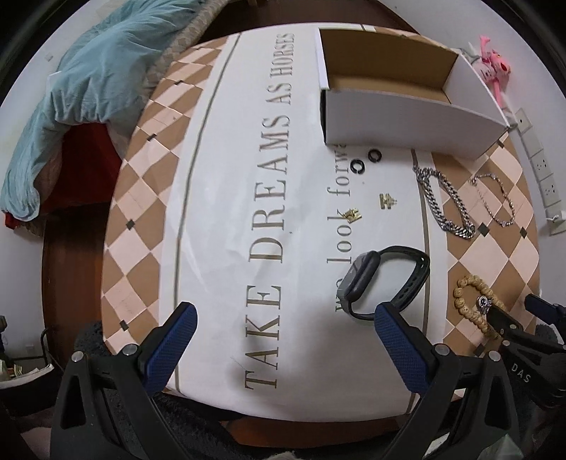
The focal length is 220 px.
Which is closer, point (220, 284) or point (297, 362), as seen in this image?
point (297, 362)

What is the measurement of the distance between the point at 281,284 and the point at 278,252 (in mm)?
26

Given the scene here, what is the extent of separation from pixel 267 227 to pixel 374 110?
12.9 cm

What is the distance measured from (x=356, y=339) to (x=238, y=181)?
17.2 centimetres

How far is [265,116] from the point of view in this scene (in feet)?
0.67

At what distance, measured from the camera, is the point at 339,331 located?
157 millimetres

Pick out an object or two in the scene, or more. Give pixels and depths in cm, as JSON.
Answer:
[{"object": "black watch", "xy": [385, 279], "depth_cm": 15.9}, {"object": "tablecloth", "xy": [219, 268], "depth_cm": 18.1}, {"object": "table", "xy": [226, 219], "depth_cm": 18.9}, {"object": "box", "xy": [406, 120], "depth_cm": 13.4}]

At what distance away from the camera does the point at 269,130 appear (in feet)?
0.66

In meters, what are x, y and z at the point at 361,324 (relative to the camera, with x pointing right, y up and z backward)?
(0.061, -0.067, -0.155)

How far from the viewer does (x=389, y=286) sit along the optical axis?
15.7 cm

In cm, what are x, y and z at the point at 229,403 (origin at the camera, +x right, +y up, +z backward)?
(-5.1, -15.3, -15.7)

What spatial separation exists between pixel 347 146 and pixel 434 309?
0.17 meters

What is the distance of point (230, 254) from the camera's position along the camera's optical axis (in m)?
0.18

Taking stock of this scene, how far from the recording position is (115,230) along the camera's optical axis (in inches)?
8.38

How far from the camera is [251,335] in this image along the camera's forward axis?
0.547ft

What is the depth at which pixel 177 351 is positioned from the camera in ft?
0.27

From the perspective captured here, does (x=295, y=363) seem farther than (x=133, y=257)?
No
